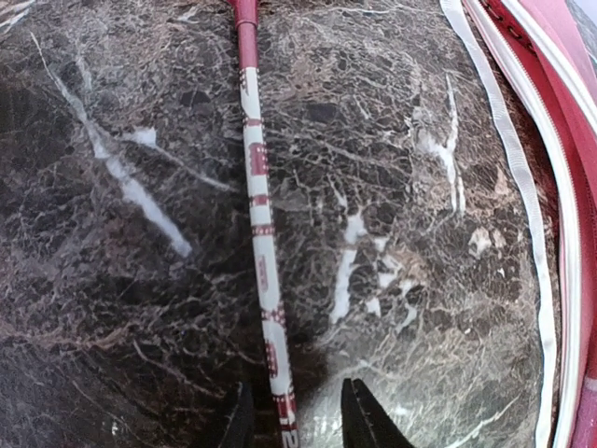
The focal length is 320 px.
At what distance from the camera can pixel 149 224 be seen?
0.308ft

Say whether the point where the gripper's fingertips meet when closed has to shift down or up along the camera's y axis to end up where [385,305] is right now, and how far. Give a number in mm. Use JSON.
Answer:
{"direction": "up", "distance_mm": 24}

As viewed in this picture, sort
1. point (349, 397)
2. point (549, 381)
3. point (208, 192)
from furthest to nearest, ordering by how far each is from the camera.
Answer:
point (549, 381)
point (208, 192)
point (349, 397)

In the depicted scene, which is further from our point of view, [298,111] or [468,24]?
[468,24]

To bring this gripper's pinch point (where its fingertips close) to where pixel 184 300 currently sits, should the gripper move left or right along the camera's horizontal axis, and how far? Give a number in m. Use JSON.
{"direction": "left", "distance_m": 0.036}

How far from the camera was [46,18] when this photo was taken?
0.09m

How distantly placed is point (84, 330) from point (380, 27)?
17.3cm

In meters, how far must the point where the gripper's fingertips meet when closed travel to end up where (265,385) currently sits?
0.01

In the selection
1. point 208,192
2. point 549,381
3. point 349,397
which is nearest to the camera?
point 349,397

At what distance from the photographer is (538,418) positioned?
13.6 cm

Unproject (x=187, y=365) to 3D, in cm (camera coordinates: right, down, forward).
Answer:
(-3.3, 4.5, 9.2)

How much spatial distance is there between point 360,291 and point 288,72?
8.6 centimetres

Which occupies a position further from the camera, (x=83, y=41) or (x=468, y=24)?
(x=468, y=24)

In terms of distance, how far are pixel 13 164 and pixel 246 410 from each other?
0.11 metres

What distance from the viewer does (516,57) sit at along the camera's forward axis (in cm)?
13.7

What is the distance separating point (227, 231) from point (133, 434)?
7.8cm

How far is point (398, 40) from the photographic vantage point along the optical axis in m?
0.13

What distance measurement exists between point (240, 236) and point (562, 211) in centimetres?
17.4

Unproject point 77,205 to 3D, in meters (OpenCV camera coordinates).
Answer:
(-0.069, -0.006, 0.088)

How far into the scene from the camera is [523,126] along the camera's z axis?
151 millimetres

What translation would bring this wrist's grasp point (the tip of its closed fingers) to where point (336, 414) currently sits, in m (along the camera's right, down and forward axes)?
(0.014, 0.016, 0.011)

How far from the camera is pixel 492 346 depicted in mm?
127

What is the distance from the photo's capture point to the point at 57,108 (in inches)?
3.45

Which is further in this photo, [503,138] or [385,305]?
[503,138]

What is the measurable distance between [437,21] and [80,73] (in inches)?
6.98

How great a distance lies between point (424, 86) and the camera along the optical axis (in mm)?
131

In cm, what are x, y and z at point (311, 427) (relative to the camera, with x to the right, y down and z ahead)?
(0.7, 7.3, 10.0)
